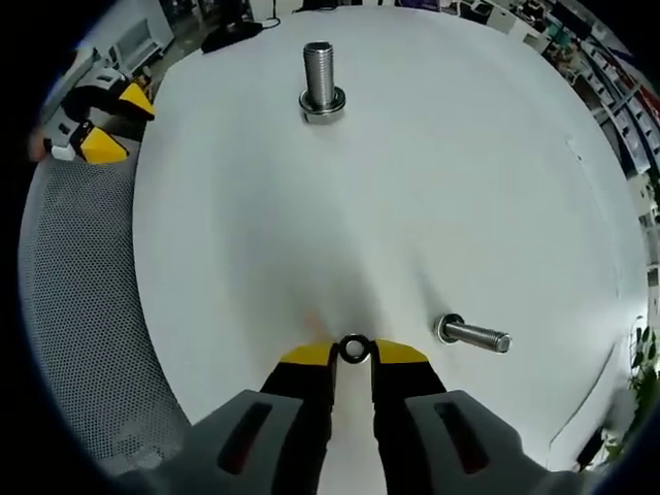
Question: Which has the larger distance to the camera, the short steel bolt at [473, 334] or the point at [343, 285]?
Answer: point at [343, 285]

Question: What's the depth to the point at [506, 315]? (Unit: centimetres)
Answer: 12.6

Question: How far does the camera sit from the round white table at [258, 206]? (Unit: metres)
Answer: 0.141

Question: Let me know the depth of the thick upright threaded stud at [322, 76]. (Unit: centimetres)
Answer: 11.4

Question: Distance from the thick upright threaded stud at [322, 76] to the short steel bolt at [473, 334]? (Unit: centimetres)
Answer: 18.0

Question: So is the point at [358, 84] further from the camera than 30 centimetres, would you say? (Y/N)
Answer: N.

